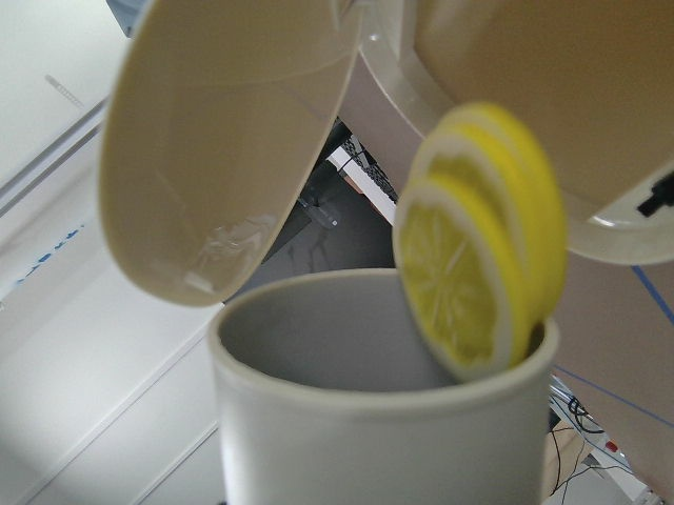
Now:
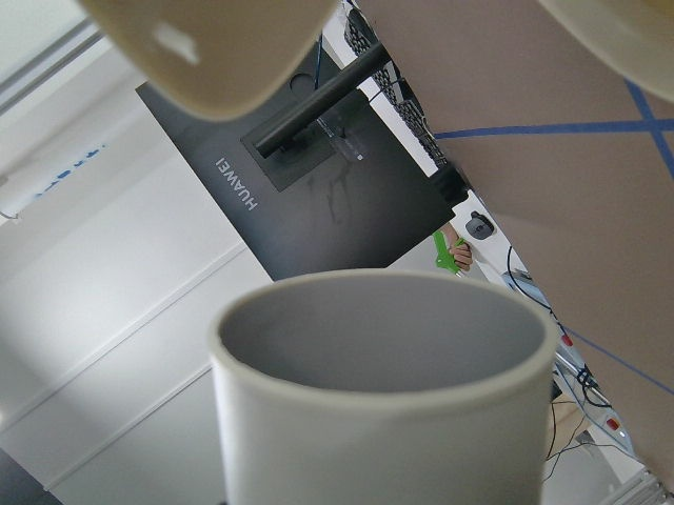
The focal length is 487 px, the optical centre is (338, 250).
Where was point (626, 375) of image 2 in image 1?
[610, 402]
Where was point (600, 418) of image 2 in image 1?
[600, 442]
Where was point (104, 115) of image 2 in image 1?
[82, 196]
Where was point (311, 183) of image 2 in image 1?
[291, 252]
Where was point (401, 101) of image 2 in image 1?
[367, 166]
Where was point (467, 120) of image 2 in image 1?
hidden
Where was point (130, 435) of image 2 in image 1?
out of view
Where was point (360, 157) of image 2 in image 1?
[335, 222]
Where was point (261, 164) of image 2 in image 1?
hidden
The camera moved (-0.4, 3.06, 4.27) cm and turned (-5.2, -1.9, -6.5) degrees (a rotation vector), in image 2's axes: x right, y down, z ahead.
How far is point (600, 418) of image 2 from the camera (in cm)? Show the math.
In image 1: (600, 442)
Lens distortion: small
With the camera's turn undone = (600, 442) rotated by (5.2, 1.9, 6.5) degrees = (591, 424)
Disparity in x = 591 - 600 = -9 px, too small to triangulate
Depth ≈ 132.3 cm
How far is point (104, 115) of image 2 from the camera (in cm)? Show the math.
In image 1: (82, 196)
Lens distortion: small
With the camera's turn undone = (82, 196) rotated by (5.2, 1.9, 6.5) degrees = (108, 124)
Disparity in y = 124 - 115 = 9 px, too small to triangulate
Depth ≈ 218.0 cm
